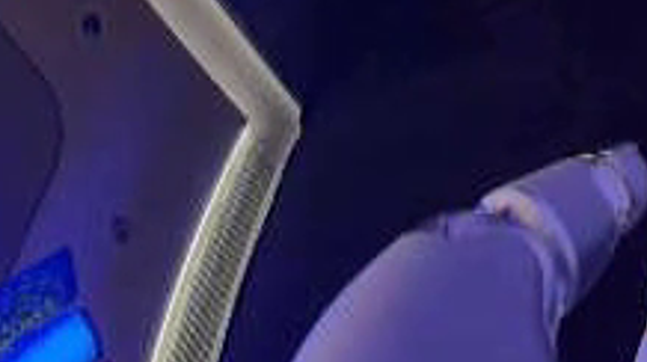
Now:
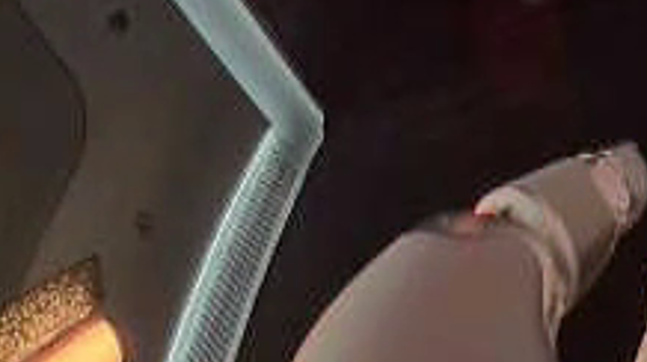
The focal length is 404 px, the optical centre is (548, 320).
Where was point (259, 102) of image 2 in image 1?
[235, 99]
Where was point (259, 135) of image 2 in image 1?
[236, 132]
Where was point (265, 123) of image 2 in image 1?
[241, 119]
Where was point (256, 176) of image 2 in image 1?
[233, 174]
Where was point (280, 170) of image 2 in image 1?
[257, 168]
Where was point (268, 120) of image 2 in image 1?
[244, 116]
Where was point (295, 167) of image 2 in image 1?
[273, 164]
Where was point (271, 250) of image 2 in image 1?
[252, 249]
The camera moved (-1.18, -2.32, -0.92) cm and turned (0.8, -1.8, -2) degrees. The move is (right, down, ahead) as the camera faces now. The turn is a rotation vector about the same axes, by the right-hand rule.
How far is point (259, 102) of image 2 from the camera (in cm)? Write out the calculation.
In image 1: (235, 99)
Lens distortion: too large to triangulate
Depth ~ 143.8 cm
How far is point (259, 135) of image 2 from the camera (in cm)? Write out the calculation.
In image 1: (236, 132)
Lens distortion: too large to triangulate
Depth ~ 142.8 cm
